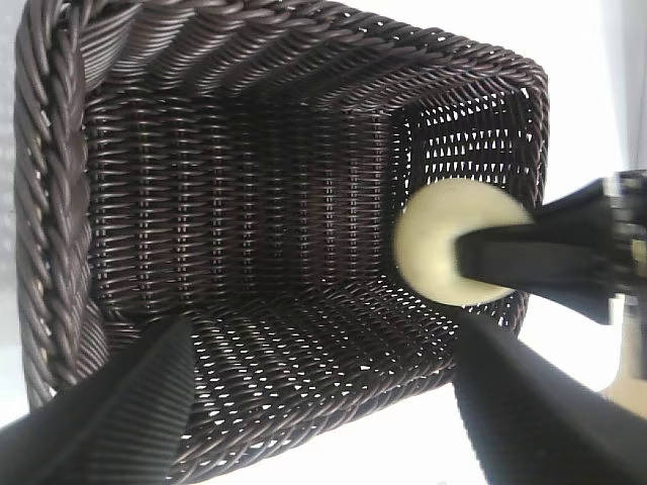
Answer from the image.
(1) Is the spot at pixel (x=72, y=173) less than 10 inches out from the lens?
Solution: Yes.
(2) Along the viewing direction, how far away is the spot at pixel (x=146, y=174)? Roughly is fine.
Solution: I'd estimate 10 inches.
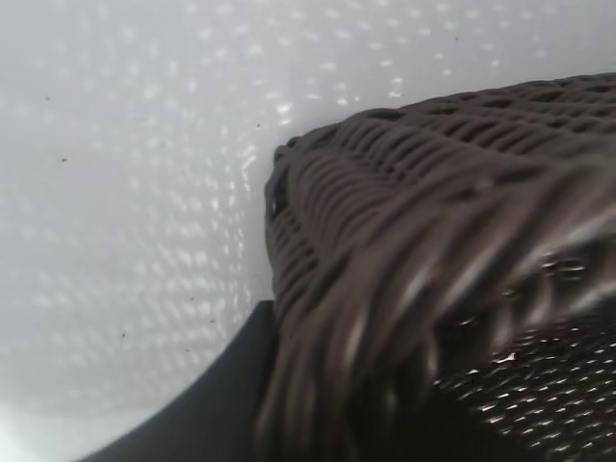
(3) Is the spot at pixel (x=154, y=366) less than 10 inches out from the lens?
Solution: Yes.
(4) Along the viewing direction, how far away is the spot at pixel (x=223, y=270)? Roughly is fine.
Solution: I'd estimate 7 inches.
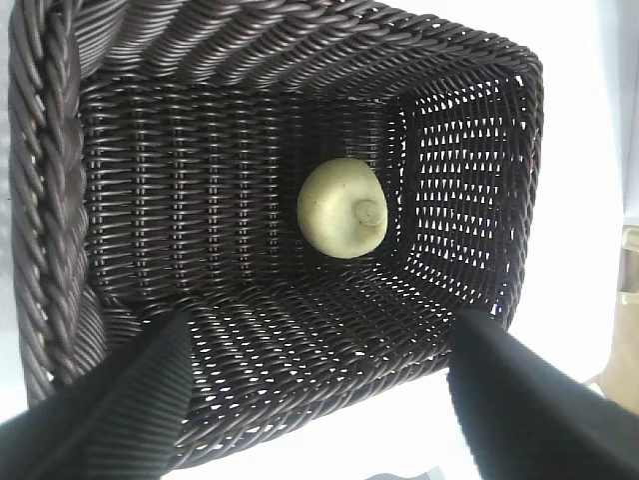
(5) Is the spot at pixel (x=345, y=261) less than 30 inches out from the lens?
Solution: Yes.
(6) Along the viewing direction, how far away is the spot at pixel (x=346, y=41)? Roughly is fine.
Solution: I'd estimate 9 inches.
